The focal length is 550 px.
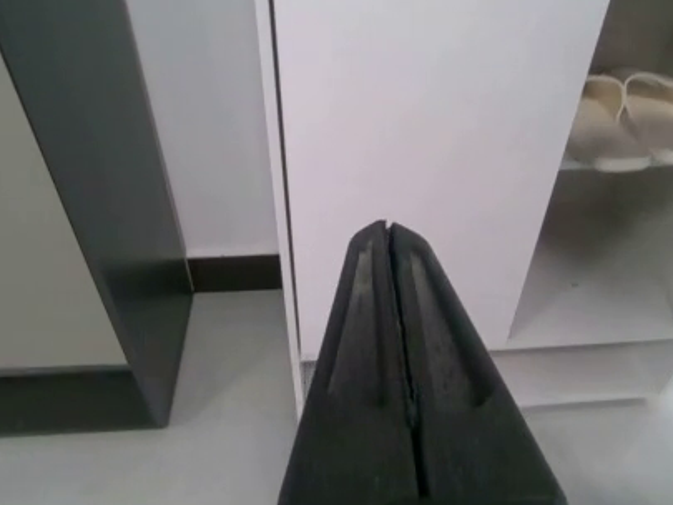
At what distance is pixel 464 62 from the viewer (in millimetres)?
411

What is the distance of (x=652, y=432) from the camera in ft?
2.307

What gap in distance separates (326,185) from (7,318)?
0.349 meters

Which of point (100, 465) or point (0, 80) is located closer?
point (0, 80)

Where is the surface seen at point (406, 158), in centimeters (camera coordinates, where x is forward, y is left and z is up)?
(46.0, -5.7, 7.7)

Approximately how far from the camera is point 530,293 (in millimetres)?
698

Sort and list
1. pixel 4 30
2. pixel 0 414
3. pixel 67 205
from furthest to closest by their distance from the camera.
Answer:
pixel 0 414 → pixel 67 205 → pixel 4 30

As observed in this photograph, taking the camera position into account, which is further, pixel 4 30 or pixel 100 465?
pixel 100 465

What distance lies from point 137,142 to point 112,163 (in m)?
0.088

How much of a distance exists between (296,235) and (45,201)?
8.29 inches

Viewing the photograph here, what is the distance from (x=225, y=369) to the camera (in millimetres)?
775

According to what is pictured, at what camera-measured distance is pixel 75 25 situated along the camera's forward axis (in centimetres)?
48.8

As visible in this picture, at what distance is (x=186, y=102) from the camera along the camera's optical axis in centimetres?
69.8

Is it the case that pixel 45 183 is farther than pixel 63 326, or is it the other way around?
pixel 63 326

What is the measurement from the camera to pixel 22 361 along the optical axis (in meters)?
0.593

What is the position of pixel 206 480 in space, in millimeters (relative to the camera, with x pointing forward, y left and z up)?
(657, 157, -275)

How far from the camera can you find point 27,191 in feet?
1.487

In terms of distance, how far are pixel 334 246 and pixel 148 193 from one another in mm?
286

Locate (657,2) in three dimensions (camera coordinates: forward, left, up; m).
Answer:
(0.656, -0.380, 0.297)

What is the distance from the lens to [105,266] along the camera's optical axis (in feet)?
1.748

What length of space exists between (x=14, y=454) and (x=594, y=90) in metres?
0.817

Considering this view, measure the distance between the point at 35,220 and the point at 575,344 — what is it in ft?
1.913

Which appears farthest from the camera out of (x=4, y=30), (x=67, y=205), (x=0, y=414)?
(x=0, y=414)
